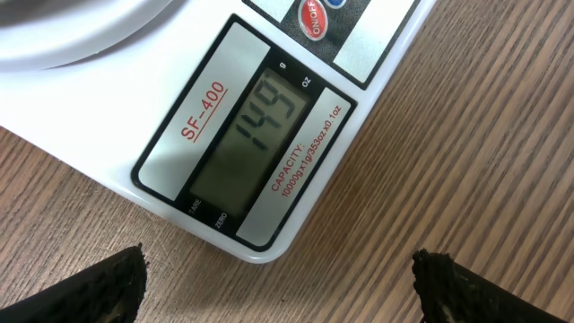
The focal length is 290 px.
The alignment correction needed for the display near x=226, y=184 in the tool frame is 21 millimeters to the left and 20 millimeters up.
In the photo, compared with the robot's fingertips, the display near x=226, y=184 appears higher.
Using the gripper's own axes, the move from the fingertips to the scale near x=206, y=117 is 27 millimeters to the left, 42 millimeters up and 26 millimeters forward.
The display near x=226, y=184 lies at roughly 104 millimeters from the camera.
